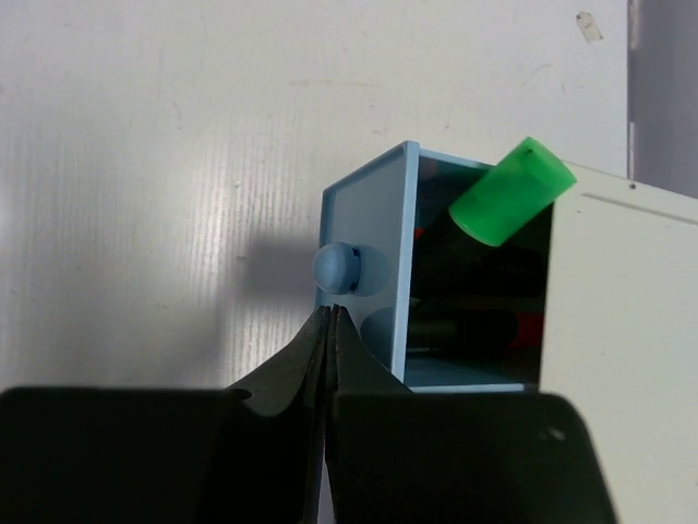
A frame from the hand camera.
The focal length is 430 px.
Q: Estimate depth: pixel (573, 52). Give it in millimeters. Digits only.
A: 372
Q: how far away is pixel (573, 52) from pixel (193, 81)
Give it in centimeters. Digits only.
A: 32.4
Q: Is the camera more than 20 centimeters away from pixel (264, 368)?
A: nope
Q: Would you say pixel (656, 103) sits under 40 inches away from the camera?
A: yep
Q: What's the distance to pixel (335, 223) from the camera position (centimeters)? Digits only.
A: 18.7
